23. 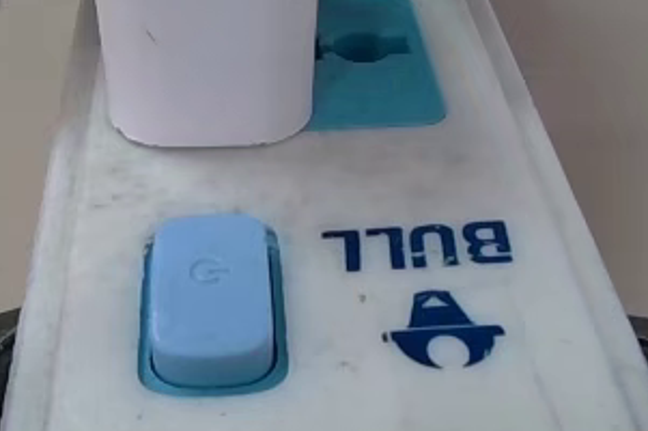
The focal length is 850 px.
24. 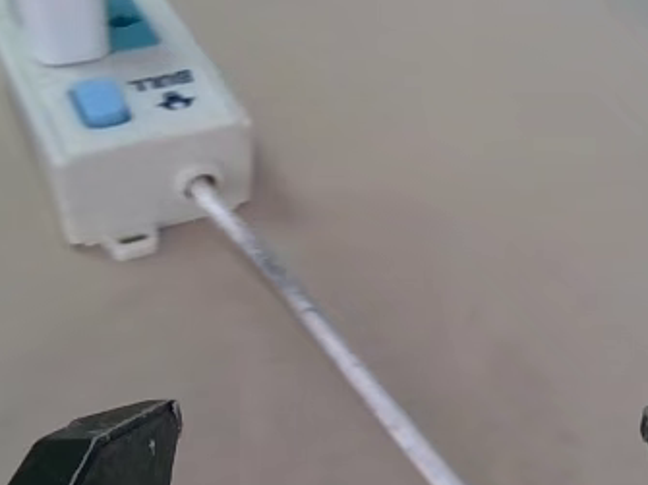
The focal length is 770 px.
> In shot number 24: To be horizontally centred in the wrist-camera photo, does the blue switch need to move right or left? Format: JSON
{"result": "right"}
